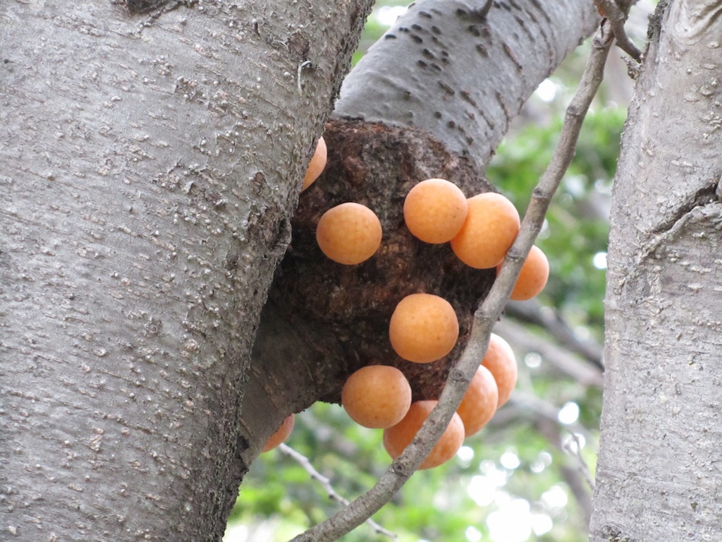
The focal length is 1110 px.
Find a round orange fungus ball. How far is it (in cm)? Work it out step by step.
Position in the image: (412, 428)
Edges: (383, 430), (462, 440)
Size in pixels = sqrt((462 - 383)**2 + (440 - 430)**2) = 80 px
Physical size ~ 3.5 cm
Distance from the camera = focal length * physical size / size in pixels = 1110 * 3.5 / 80 = 48.6 cm
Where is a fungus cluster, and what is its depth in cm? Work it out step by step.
Position in the image: (429, 311)
Edges: (429, 181), (429, 468)
Size in pixels = 468 - 181 = 287 px
Physical size ~ 11.7 cm
Distance from the camera = focal length * physical size / size in pixels = 1110 * 11.7 / 287 = 45.3 cm
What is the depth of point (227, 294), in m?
0.384
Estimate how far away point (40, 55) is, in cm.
37.6
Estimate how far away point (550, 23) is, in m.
0.582
